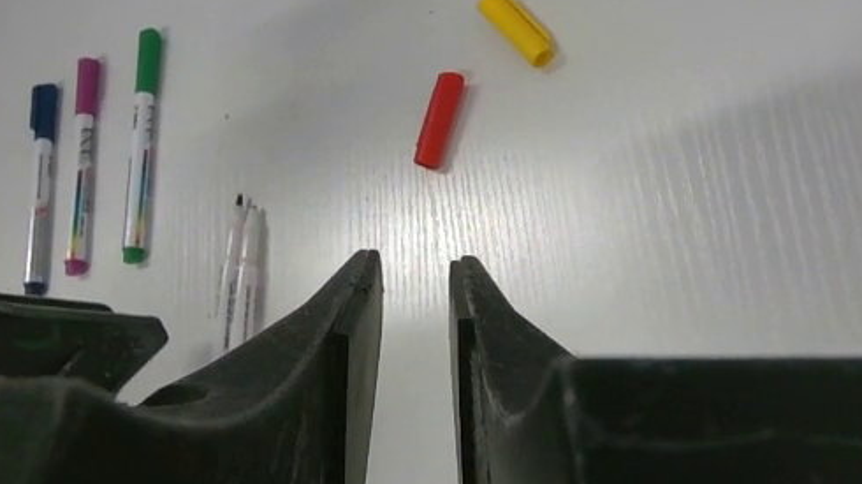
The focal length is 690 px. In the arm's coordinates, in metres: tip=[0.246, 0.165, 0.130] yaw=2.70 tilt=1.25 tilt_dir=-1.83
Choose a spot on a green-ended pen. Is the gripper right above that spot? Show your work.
Green-ended pen: at (138, 205)
Going straight down, the gripper lands at: (599, 326)
Error right in the picture: about -0.247 m
Error up in the picture: about 0.077 m
Picture right, in the arm's axes = (cos(yaw), sin(yaw)) = (cos(2.70), sin(2.70)) = (-0.904, 0.427)
Picture up, in the arm's axes = (-sin(yaw), cos(yaw)) = (-0.427, -0.904)
Move = error right * picture right + error up * picture up = -0.247 * (-0.904, 0.427) + 0.077 * (-0.427, -0.904) = (0.190, -0.175) m
Goal = tip + move = (0.246, 0.165) + (0.190, -0.175) = (0.436, -0.010) m
Distance to move = sqrt(0.190^2 + (-0.175)^2) = 0.258 m
Lined up (within 0.02 m)? 0.258 >= 0.02, so no
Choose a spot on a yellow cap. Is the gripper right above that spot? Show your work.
Yellow cap: at (502, 7)
Going straight down, the gripper lands at: (599, 326)
Error right in the picture: about -0.029 m
Error up in the picture: about 0.134 m
Picture right, in the arm's axes = (cos(yaw), sin(yaw)) = (cos(2.70), sin(2.70)) = (-0.904, 0.427)
Picture up, in the arm's axes = (-sin(yaw), cos(yaw)) = (-0.427, -0.904)
Move = error right * picture right + error up * picture up = -0.029 * (-0.904, 0.427) + 0.134 * (-0.427, -0.904) = (-0.031, -0.134) m
Goal = tip + move = (0.246, 0.165) + (-0.031, -0.134) = (0.215, 0.031) m
Distance to move = sqrt((-0.031)^2 + (-0.134)^2) = 0.138 m
Lined up (within 0.02 m)? 0.138 >= 0.02, so no
